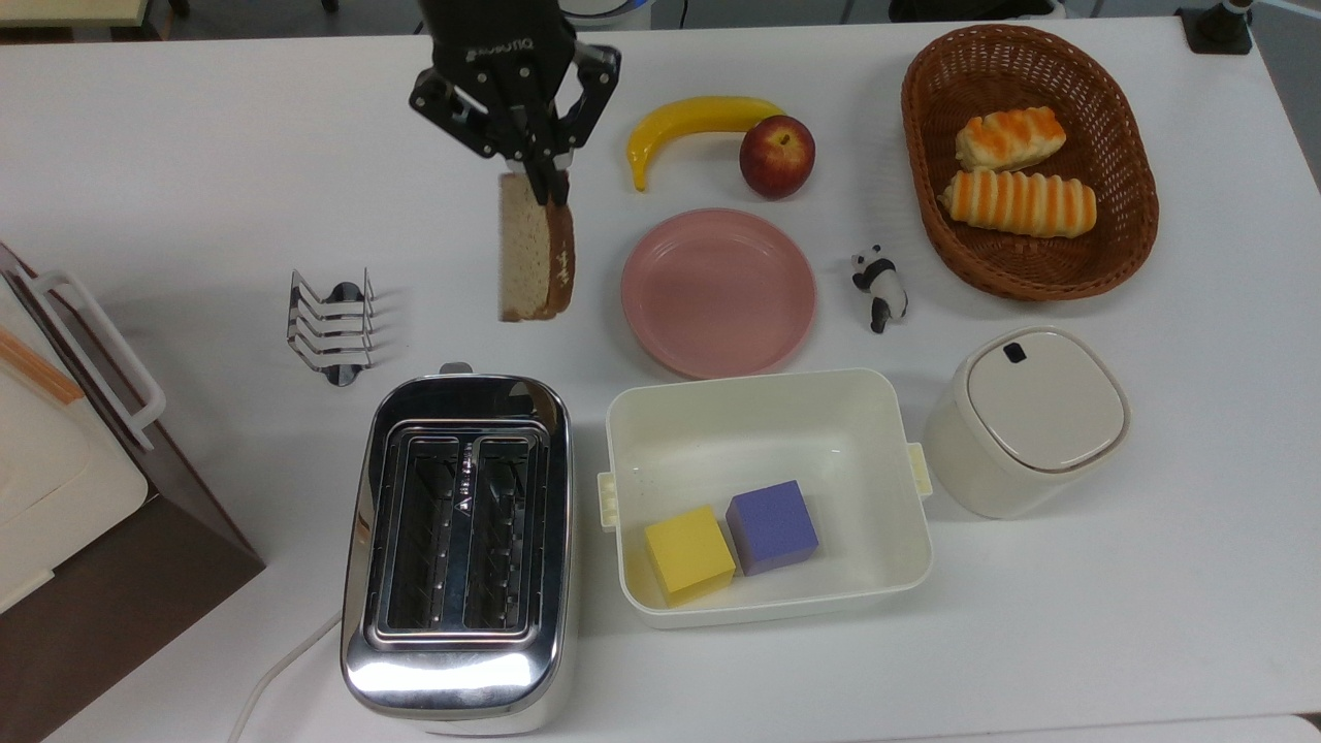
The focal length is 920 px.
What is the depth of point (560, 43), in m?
0.515
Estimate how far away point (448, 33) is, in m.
0.490
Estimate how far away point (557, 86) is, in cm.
53.7
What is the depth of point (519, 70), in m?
0.520
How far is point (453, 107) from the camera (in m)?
0.556
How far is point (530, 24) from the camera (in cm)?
49.0
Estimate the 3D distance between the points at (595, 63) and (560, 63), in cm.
2.1
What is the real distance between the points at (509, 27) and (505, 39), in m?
0.007
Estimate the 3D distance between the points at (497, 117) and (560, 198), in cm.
7.2
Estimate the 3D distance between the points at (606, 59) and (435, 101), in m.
0.106
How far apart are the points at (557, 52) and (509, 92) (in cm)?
4.1
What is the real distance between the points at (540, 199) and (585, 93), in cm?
8.6
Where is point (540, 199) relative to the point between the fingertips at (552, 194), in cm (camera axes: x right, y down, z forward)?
-0.7, 0.5, -1.0
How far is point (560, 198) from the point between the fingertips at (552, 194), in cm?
1.4
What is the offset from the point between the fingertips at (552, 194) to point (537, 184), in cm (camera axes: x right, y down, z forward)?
-0.8, -0.3, -1.9
